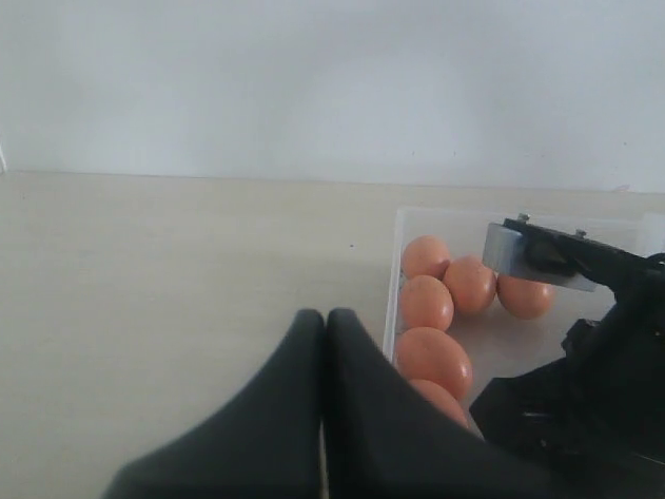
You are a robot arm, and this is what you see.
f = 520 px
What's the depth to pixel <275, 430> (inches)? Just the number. 2.7
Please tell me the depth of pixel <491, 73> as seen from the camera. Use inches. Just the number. 23.5
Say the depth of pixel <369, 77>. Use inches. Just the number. 24.1
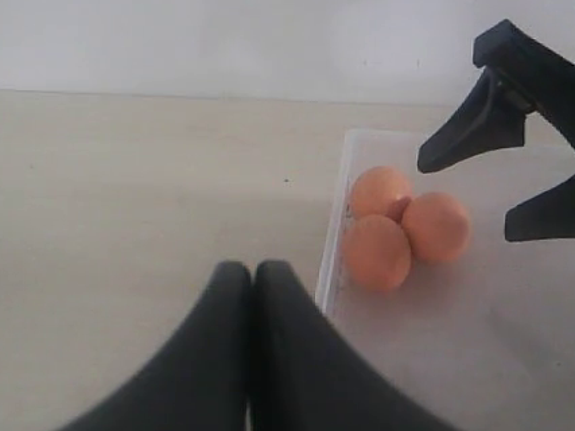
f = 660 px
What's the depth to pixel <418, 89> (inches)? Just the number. 26.7
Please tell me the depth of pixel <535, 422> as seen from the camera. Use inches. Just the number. 14.0
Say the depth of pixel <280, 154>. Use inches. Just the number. 23.6
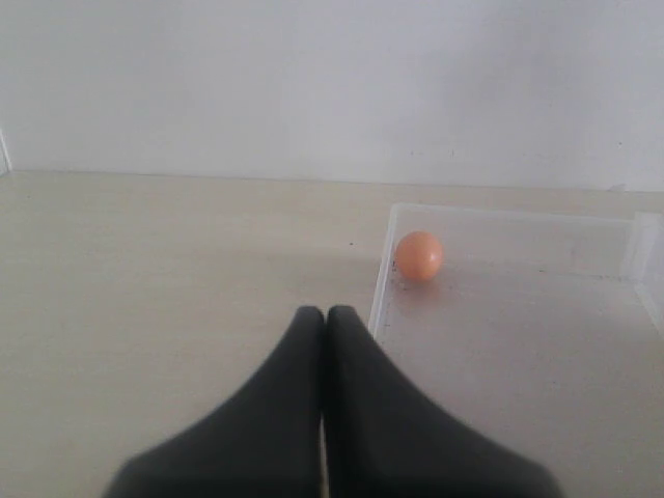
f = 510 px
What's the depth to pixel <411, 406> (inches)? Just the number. 2.9
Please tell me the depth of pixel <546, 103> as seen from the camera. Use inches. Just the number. 24.2
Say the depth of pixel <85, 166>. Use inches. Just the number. 28.8
